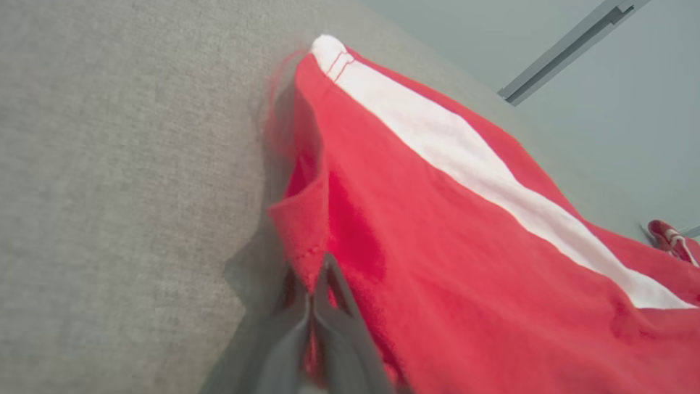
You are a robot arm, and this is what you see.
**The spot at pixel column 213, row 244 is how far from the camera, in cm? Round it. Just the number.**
10

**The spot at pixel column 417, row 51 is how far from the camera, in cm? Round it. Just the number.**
29

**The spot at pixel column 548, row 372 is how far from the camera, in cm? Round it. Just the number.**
14

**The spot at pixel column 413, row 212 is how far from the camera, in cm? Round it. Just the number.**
16

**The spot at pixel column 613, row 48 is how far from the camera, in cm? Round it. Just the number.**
68

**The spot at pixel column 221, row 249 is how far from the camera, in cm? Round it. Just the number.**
10

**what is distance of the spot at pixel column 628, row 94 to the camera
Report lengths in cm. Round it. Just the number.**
77

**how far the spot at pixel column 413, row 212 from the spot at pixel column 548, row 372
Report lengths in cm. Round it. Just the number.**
8

